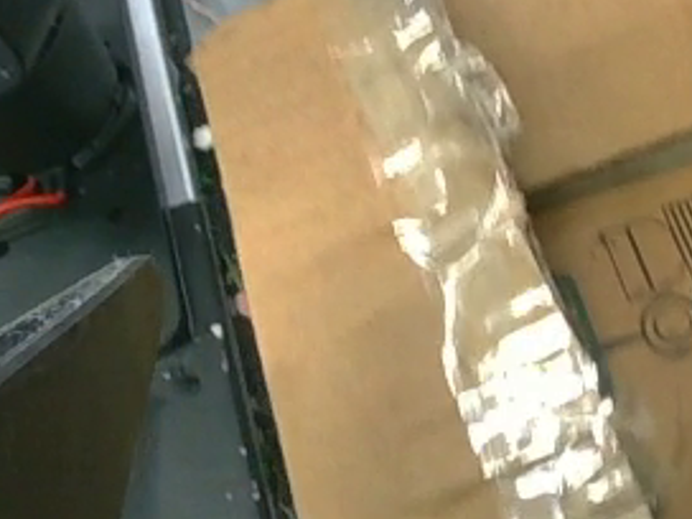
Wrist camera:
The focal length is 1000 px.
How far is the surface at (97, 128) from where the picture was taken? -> 35.1 centimetres
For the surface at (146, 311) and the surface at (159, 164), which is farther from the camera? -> The surface at (159, 164)
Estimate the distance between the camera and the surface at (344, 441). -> 18.6 centimetres
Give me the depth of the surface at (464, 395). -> 17.9 centimetres
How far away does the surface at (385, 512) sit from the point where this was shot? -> 18.0 centimetres
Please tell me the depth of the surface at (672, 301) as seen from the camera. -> 19.1 centimetres
